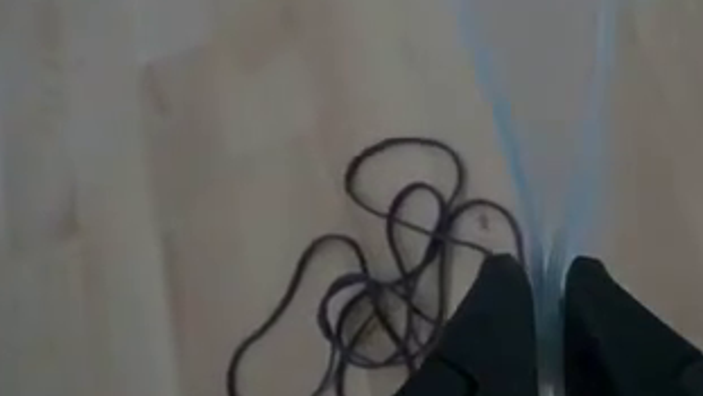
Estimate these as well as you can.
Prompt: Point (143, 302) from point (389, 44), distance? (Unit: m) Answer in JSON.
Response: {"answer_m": 0.154}

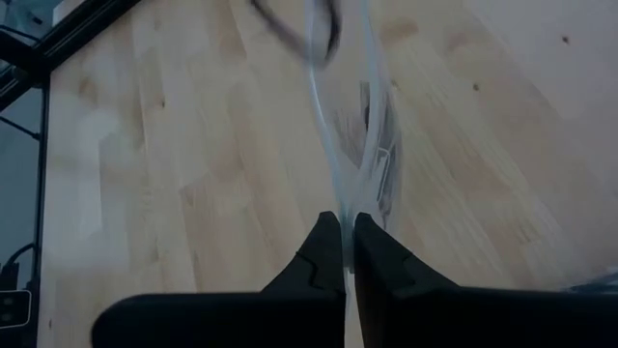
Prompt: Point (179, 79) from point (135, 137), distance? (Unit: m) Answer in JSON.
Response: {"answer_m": 0.096}

